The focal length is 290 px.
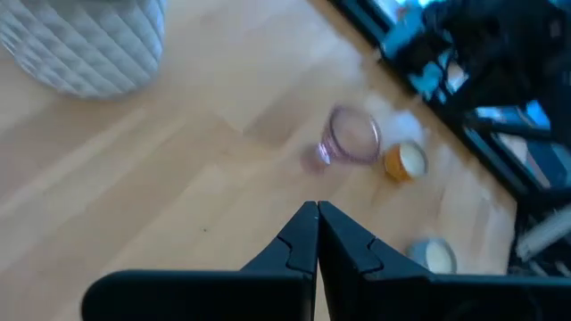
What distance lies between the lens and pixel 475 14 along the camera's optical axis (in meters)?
0.314

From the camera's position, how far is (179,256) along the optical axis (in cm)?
27.3

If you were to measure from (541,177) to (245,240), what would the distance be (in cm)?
62.3

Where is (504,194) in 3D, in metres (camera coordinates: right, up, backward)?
(0.418, -0.061, -0.552)

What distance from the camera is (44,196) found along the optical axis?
24.2 centimetres

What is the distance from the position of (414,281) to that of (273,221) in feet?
0.963

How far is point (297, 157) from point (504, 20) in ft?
0.810

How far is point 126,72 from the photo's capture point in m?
0.259

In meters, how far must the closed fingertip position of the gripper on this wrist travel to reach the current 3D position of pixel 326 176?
0.272

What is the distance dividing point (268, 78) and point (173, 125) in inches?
5.67

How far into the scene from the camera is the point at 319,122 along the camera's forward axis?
0.402m

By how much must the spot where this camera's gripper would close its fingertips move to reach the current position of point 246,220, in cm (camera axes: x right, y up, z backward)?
(-5.5, -4.3, -20.3)

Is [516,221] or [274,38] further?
[516,221]

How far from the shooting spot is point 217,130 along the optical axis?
0.331m

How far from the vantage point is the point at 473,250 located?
461mm

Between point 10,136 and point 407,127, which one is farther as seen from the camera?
point 407,127

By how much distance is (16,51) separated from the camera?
226 millimetres

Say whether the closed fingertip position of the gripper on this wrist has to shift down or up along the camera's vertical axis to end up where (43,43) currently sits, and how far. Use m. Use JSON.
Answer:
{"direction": "up", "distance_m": 0.106}

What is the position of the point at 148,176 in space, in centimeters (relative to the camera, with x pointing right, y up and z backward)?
(-13.7, -1.3, -28.3)

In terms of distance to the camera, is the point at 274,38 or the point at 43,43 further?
the point at 274,38

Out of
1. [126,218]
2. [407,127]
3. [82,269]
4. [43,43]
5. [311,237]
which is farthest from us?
[407,127]

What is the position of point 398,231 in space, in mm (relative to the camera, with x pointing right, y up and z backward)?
(154, -95, -402)

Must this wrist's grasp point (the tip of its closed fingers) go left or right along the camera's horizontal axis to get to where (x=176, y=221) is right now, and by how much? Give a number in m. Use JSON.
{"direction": "left", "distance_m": 0.119}

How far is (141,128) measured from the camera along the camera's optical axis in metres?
0.294

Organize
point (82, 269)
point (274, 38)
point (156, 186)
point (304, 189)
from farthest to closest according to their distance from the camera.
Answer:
point (274, 38), point (304, 189), point (156, 186), point (82, 269)

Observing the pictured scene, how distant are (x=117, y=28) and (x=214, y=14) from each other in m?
0.201

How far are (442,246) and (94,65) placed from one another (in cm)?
44.2
